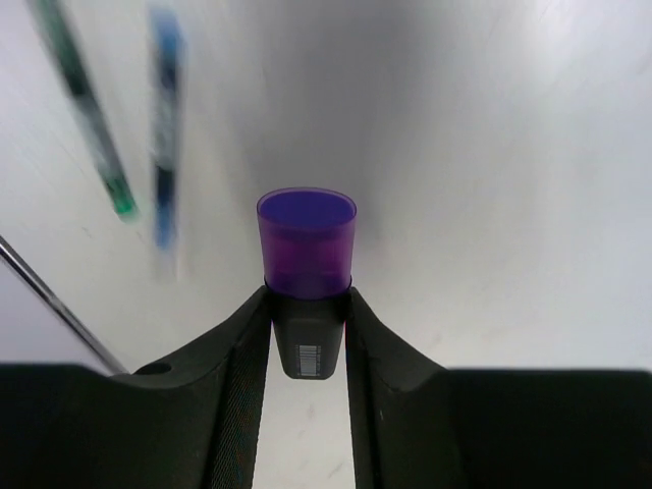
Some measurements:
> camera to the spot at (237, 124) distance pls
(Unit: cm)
16.4 centimetres
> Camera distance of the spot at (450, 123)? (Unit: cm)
14.7 centimetres
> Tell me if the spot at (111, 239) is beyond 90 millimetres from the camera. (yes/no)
Yes
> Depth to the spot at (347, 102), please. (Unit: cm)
14.9 centimetres
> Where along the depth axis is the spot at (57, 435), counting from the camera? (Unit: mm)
32 millimetres
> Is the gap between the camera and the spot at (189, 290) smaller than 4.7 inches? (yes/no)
No
